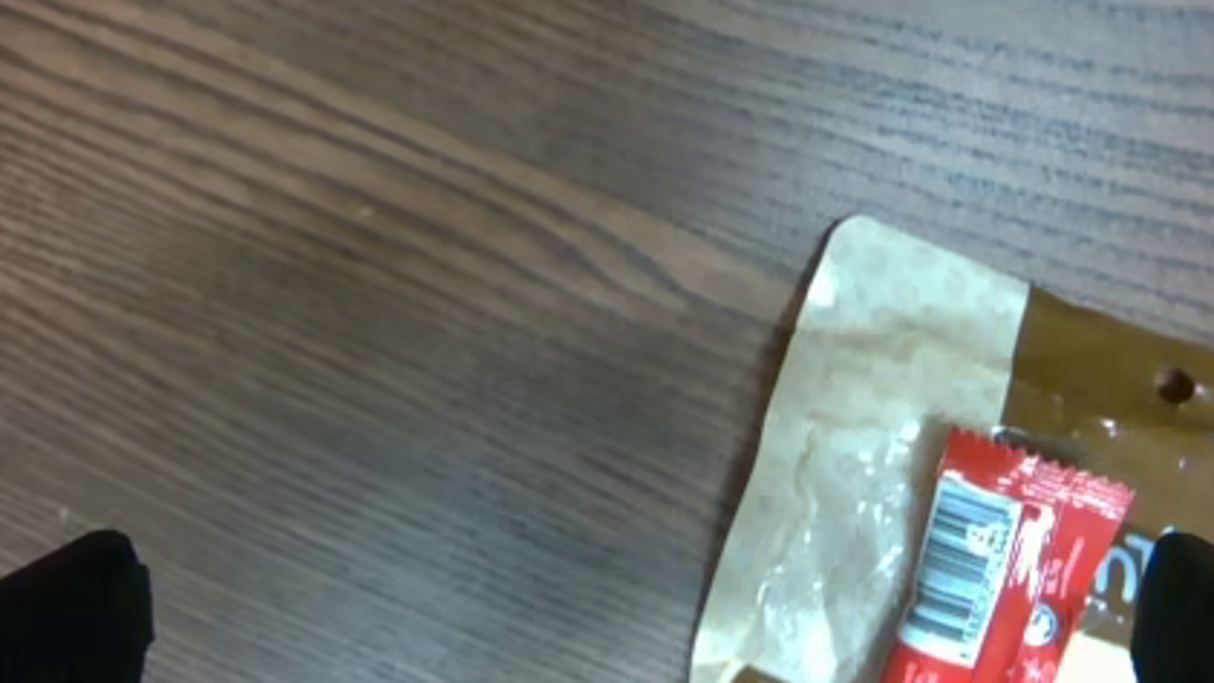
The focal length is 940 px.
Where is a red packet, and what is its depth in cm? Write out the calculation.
Position in the image: (1025, 514)
Opposite edges: (913, 602), (1060, 651)
Apparent span = sqrt((1060 - 913)^2 + (651 - 602)^2) = 155 px
Physical span ≈ 2.8 cm
Depth = focal length * physical span / apparent span = 940 * 2.8 / 155 = 17.0 cm
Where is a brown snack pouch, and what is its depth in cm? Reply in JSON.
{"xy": [935, 350], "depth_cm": 19.2}
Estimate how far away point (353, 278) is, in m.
0.206
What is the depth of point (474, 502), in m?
0.211
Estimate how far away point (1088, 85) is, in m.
0.193
